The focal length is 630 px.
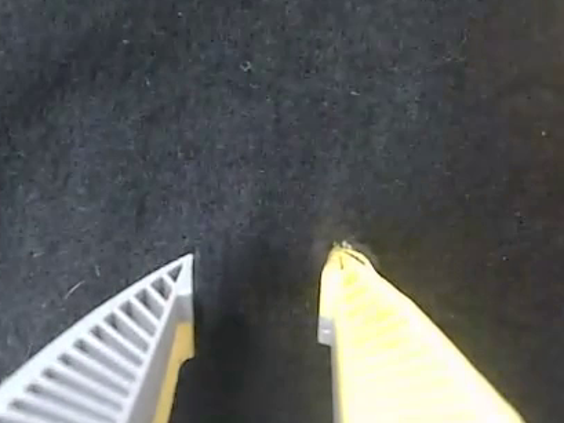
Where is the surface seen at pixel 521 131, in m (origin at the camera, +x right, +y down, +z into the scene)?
(0.053, -0.018, 0.144)

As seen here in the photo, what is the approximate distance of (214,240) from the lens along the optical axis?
13.9 cm

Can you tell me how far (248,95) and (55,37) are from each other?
1.84 inches

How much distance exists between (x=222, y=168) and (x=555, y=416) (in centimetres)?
8.7

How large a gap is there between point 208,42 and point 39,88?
0.040 metres

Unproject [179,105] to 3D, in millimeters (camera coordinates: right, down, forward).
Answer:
(-23, -24, 141)

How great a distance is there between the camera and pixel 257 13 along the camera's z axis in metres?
0.144

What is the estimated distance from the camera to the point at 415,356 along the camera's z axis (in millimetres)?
97

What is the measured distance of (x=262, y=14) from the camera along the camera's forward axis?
0.472ft

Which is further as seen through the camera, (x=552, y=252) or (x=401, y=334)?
(x=552, y=252)

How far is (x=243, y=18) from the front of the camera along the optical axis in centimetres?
14.3

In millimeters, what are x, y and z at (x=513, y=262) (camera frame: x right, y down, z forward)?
(50, 11, 142)

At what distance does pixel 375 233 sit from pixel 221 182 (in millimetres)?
36

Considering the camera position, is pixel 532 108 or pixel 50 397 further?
pixel 532 108

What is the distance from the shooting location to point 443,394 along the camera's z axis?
8.8 cm

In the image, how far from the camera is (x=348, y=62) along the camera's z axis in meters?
0.144

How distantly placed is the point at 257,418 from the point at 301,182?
2.02 inches

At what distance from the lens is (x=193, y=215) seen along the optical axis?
139 millimetres

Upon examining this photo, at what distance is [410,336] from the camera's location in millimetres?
101

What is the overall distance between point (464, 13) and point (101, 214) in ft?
0.312

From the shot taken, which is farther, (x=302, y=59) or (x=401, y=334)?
(x=302, y=59)
